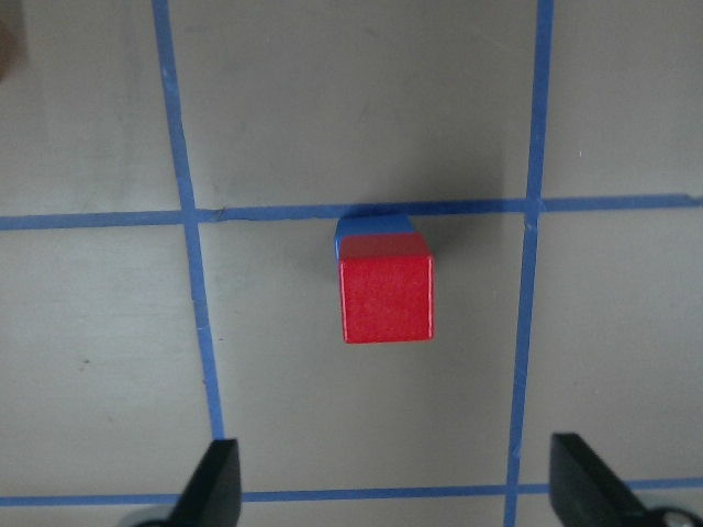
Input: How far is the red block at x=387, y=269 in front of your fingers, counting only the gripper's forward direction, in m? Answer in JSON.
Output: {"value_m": 0.108}
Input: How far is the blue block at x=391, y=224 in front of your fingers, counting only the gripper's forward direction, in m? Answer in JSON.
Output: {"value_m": 0.175}
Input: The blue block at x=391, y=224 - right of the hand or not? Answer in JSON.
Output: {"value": true}
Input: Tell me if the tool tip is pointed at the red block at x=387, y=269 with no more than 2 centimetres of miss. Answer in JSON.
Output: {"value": false}
